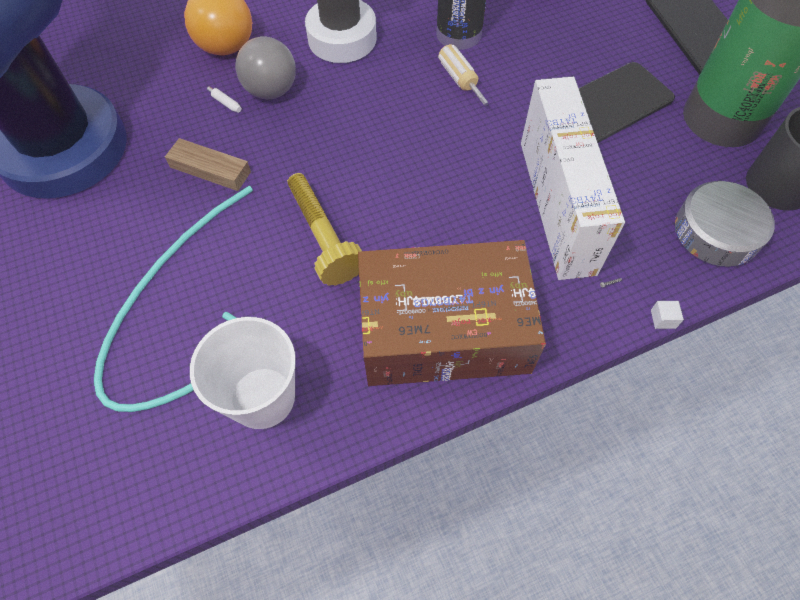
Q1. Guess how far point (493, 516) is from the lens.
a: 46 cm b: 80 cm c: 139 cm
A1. c: 139 cm

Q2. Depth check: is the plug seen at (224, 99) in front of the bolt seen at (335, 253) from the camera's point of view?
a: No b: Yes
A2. a: No

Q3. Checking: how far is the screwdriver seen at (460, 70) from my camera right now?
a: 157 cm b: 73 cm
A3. b: 73 cm

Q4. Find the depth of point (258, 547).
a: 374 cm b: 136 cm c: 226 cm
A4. b: 136 cm

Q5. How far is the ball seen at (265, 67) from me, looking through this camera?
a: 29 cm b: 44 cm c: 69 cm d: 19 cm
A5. c: 69 cm

